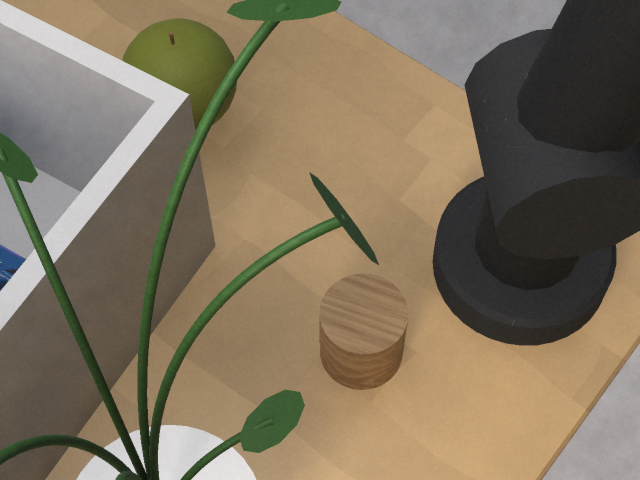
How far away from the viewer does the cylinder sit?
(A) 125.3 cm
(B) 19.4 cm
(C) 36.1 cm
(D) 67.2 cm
D
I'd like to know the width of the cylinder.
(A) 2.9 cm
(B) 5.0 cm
B
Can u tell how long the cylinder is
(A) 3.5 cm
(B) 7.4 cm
B
